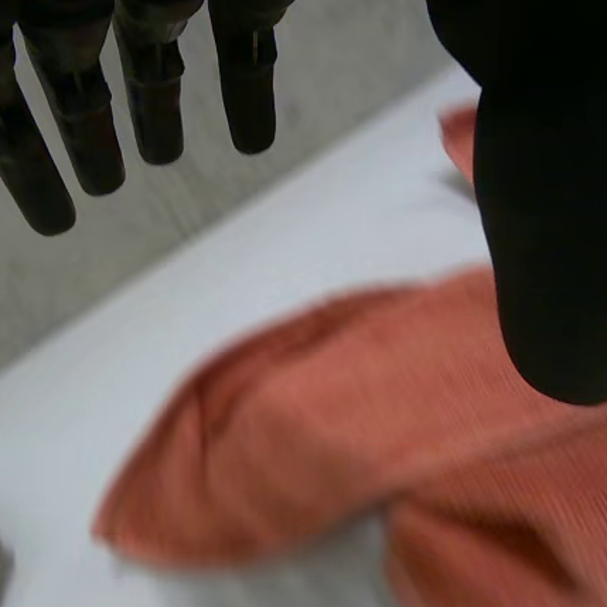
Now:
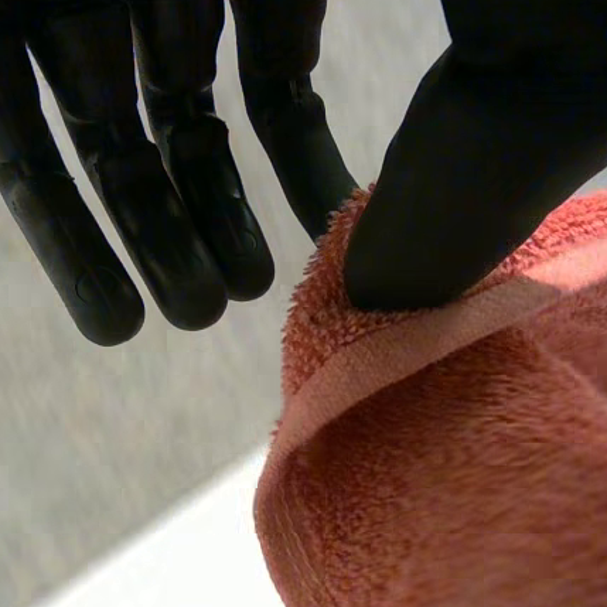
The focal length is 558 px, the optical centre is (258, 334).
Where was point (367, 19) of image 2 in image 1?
out of view
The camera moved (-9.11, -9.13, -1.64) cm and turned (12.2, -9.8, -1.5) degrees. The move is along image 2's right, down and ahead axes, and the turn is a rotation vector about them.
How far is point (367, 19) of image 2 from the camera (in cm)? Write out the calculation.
Match in image 1: out of view, so can't triangulate
Depth by eye ≈ 70.8 cm
